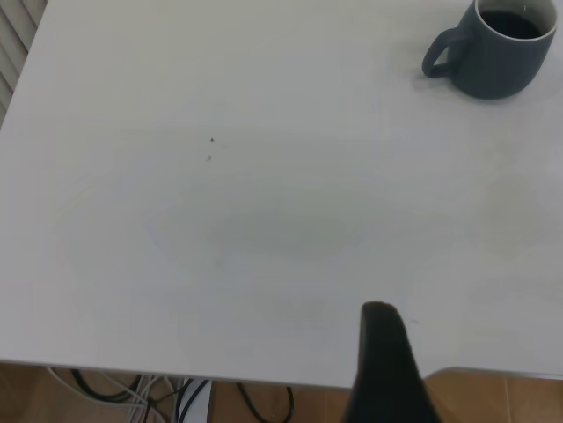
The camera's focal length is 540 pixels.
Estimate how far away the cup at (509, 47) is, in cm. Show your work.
True span ≈ 8.9 cm
Edge pixels: (458, 24), (542, 62)
Span in pixels = √((542 − 458)² + (62 − 24)²) = 92 px
Depth = focal length × true span / span in pixels = 540 × 8.9 / 92 = 52.2 cm
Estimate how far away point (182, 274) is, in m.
0.50
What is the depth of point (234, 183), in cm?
54.3
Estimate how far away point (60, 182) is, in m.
0.55
